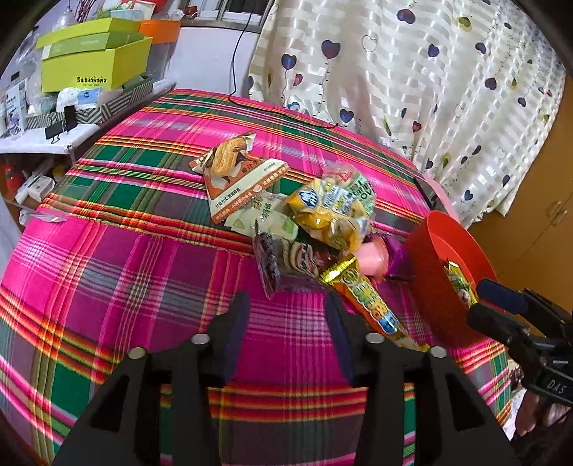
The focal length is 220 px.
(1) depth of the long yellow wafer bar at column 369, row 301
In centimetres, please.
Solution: 17.5
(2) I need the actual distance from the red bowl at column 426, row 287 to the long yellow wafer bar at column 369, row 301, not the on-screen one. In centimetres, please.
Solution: 9.6
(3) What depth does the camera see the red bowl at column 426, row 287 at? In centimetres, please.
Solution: 21.0
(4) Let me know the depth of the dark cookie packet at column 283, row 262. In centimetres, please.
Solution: 16.5
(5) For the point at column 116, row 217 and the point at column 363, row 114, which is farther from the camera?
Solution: point at column 363, row 114
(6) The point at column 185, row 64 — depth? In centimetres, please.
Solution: 49.2
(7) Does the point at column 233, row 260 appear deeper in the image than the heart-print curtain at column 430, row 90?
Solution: No
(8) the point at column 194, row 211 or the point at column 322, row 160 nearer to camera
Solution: point at column 194, row 211
